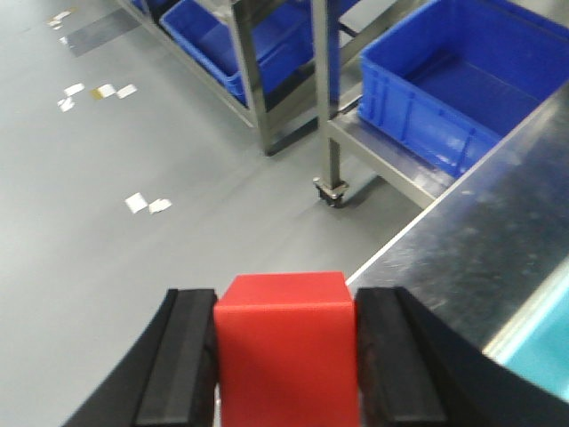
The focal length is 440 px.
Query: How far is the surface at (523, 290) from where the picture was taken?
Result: 35.6 cm
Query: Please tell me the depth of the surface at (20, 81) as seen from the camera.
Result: 186.1 cm
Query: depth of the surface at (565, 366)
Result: 31.8 cm
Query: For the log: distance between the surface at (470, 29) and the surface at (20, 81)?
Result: 176.4 cm
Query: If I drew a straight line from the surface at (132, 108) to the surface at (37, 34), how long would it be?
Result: 80.7 cm
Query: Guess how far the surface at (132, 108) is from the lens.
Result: 167.7 cm
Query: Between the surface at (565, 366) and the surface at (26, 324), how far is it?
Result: 127.6 cm
